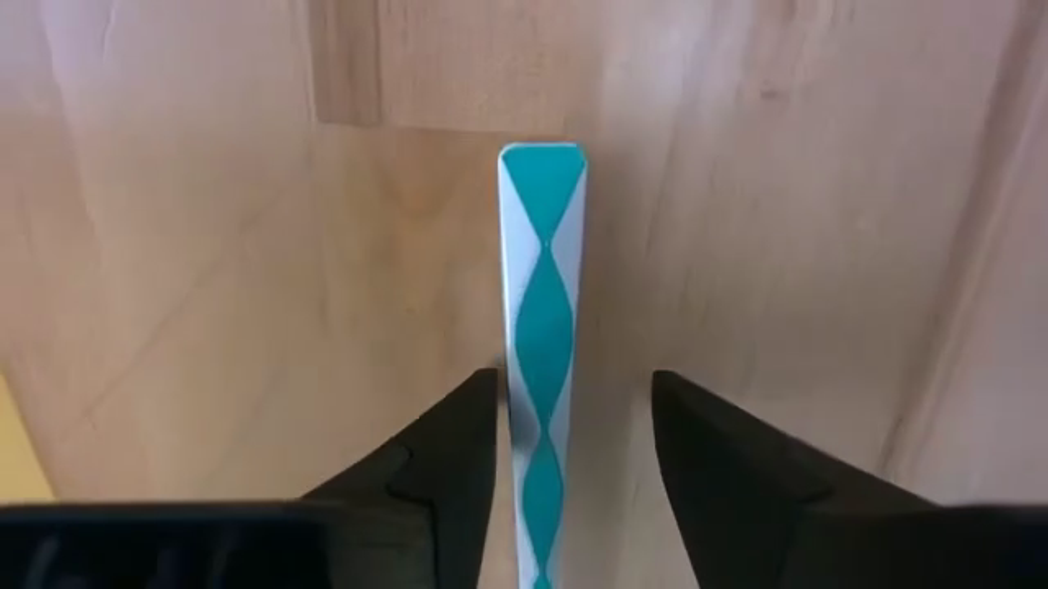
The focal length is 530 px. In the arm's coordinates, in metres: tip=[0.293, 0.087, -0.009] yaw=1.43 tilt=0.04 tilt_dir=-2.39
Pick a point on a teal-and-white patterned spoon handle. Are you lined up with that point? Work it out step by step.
Teal-and-white patterned spoon handle: at (541, 378)
Going straight down, the gripper lands at: (577, 391)
Error right in the picture ≈ -0.007 m
Error up in the picture ≈ 0.009 m
Picture right, in the arm's axes = (cos(yaw), sin(yaw)) = (cos(1.43), sin(1.43)) = (0.140, 0.990)
Picture up, in the arm's axes = (-sin(yaw), cos(yaw)) = (-0.990, 0.140)
Move = error right × picture right + error up × picture up = -0.007 × (0.140, 0.990) + 0.009 × (-0.990, 0.140) = (-0.010, -0.006) m
Goal = tip + move = (0.293, 0.087) + (-0.010, -0.006) = (0.283, 0.081) m
Length of the move = √((-0.010)² + (-0.006)²) = 0.012 m
Lined up (within 0.02 m)? 0.012 < 0.02, so yes
